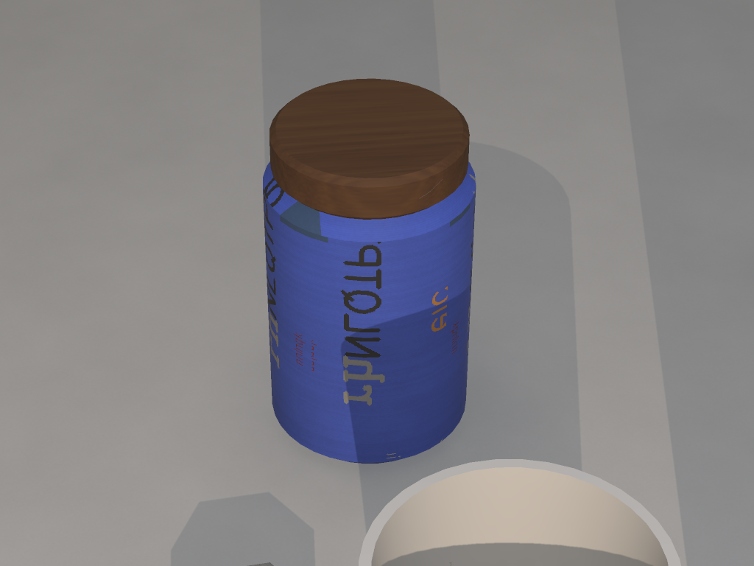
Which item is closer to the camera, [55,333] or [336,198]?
[336,198]

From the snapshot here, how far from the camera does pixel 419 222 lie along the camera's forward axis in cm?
52.0

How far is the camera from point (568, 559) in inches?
17.21

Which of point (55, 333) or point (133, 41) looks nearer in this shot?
point (55, 333)

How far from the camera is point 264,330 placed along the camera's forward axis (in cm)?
63.7

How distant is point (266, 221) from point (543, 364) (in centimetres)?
13.5

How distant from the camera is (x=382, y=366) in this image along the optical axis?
0.547m

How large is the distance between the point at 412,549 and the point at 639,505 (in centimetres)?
5.7

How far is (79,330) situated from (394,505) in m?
0.252

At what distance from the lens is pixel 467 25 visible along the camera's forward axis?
2.711 feet

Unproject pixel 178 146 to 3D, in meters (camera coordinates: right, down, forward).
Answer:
(-0.086, -0.059, 0.739)

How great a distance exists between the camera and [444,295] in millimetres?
542

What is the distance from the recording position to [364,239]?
517mm

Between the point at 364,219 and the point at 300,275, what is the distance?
0.031m

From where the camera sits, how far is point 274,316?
0.560 meters

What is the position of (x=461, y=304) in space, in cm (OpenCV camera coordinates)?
(2.7, 0.7, 55.4)

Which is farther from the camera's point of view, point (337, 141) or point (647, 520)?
point (337, 141)

